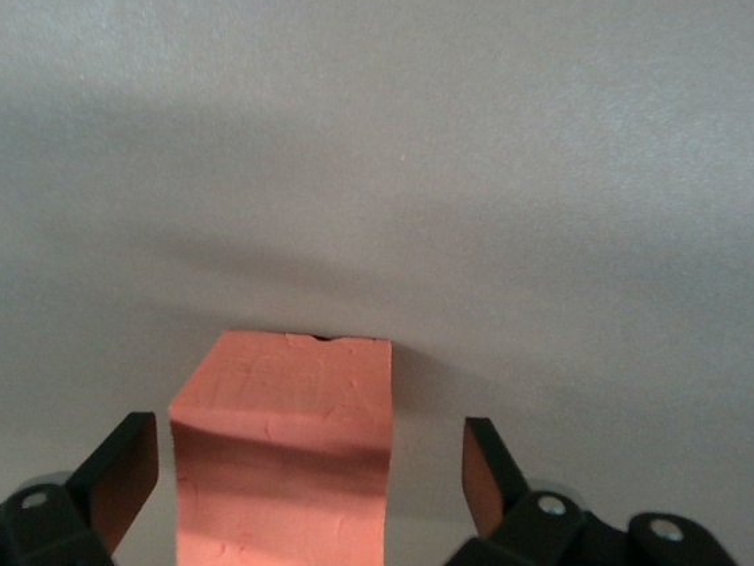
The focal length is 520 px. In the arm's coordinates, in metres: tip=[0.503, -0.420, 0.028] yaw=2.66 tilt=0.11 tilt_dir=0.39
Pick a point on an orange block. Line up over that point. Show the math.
Orange block: at (283, 447)
Going straight down, the gripper lands at: (311, 446)
Error right in the image ≈ -0.003 m
Error up in the image ≈ 0.016 m
Image right, in the arm's axes = (cos(yaw), sin(yaw)) = (cos(2.66), sin(2.66)) = (-0.886, 0.463)
Image up, in the arm's axes = (-sin(yaw), cos(yaw)) = (-0.463, -0.886)
Move = error right · image right + error up · image up = -0.003 · (-0.886, 0.463) + 0.016 · (-0.463, -0.886) = (-0.005, -0.016) m
Target = tip + move = (0.503, -0.420) + (-0.005, -0.016) = (0.498, -0.436) m
Distance to move = √((-0.005)² + (-0.016)²) = 0.017 m
Lined up before the move (within 0.02 m)? 0.017 < 0.02, so yes
